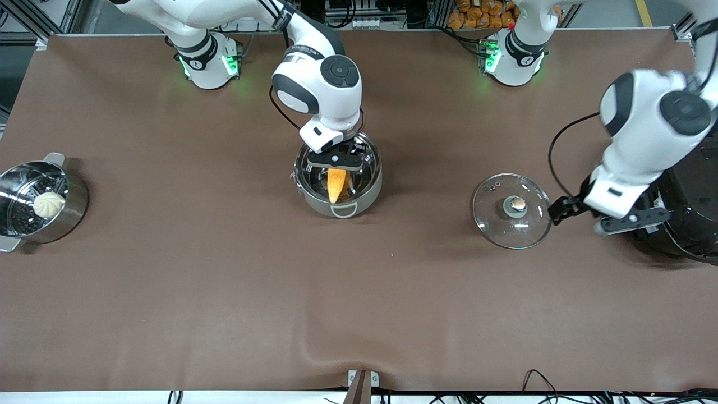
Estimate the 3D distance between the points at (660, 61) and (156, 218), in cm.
175.7
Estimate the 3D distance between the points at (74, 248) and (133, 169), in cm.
28.4
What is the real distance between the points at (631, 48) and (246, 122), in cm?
136.9
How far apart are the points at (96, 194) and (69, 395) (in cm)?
56.7
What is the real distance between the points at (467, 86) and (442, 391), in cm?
94.7
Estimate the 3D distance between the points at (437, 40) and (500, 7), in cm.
111.2
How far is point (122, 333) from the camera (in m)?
1.005
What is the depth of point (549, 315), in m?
1.000
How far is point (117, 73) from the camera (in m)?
1.312
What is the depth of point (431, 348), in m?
0.977
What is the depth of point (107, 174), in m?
1.180
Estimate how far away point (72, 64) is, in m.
1.327
